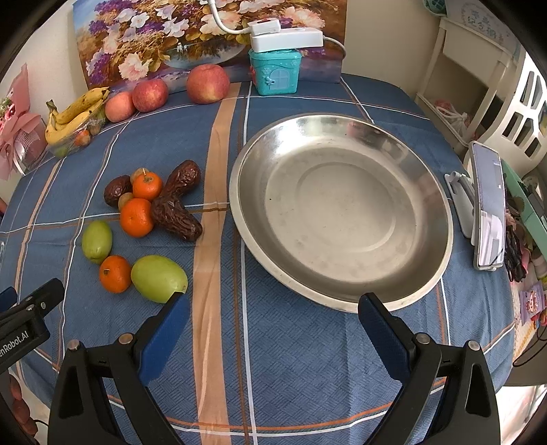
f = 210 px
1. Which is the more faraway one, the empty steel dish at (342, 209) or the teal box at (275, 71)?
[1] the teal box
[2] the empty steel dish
[1] the teal box
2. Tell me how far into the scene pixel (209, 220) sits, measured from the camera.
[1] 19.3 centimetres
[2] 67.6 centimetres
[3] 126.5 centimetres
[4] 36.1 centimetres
[1] 19.3 centimetres
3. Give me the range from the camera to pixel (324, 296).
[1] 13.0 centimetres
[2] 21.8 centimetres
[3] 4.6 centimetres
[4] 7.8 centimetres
[1] 13.0 centimetres
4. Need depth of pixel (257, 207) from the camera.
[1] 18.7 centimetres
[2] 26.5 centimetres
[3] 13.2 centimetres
[1] 18.7 centimetres
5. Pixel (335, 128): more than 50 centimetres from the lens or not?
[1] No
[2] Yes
[1] No
